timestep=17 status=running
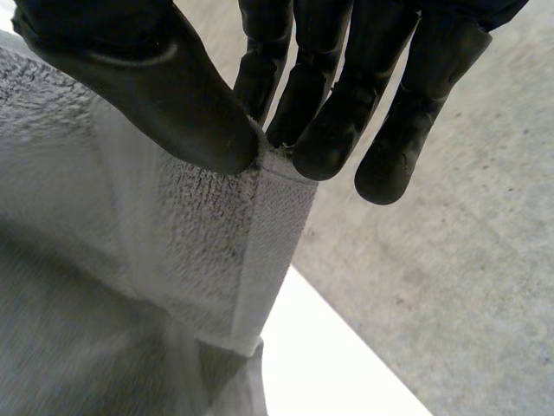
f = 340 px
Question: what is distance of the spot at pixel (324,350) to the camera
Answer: 52.4 cm, roughly.

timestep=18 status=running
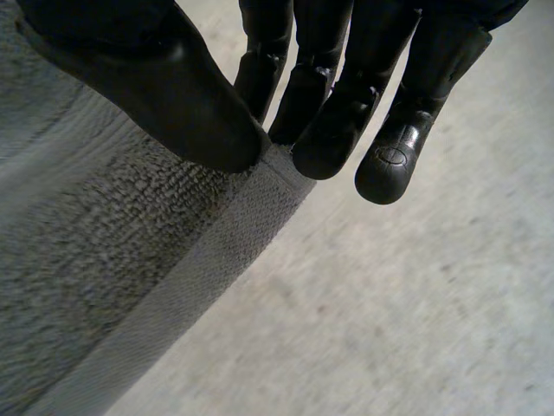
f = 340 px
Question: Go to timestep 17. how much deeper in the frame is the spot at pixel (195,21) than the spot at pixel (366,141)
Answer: The spot at pixel (195,21) is 11.7 cm farther back.

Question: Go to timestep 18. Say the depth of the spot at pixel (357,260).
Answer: I'd estimate 54.2 cm.

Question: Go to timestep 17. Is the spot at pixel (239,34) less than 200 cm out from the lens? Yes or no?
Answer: yes

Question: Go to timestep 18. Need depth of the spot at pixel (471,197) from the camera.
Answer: Looks like 58.5 cm.

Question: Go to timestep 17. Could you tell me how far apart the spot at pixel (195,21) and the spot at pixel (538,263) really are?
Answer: Roughly 79.3 cm.

